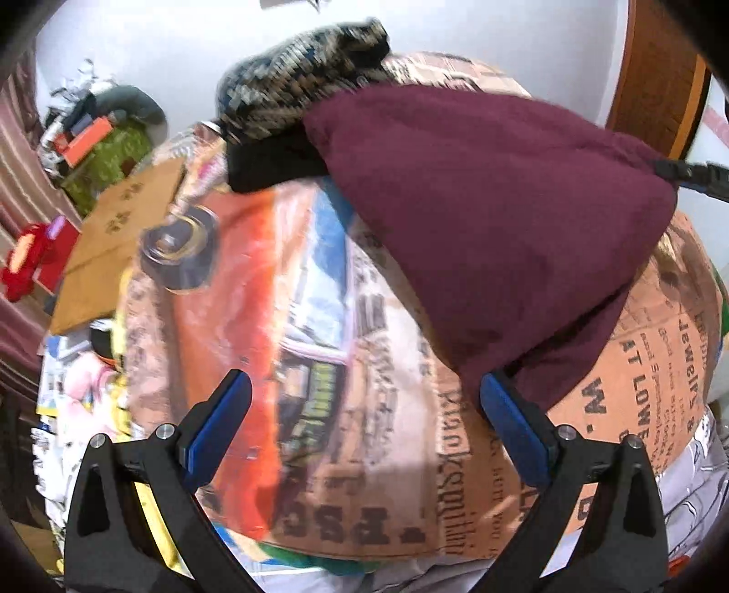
<question>Any idea how far the spot at pixel (140, 372) is from the printed blanket at (319, 365)? A rough figure will do.</question>
<answer>217 millimeters</answer>
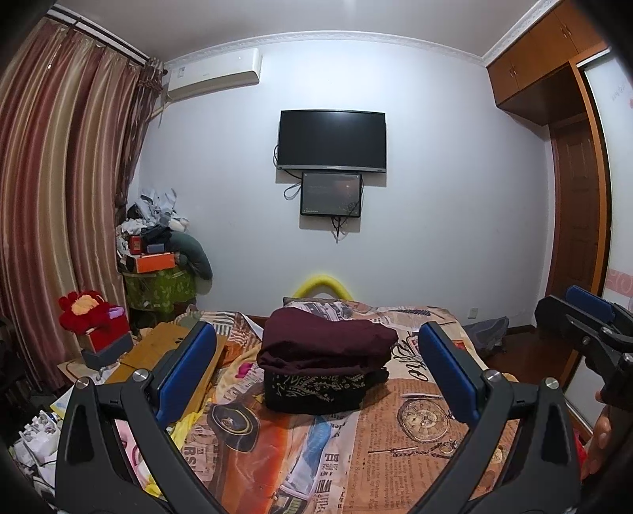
<question>Any idea how far the dark television at (331, 140) is from the bed at (396, 447)? A rough figure will do.</question>
<answer>1599 millimeters</answer>
